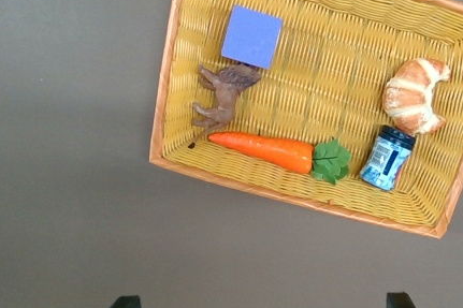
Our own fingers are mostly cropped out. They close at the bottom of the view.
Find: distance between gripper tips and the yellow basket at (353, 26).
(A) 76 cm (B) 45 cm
B
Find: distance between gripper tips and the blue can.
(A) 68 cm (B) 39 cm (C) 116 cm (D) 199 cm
B
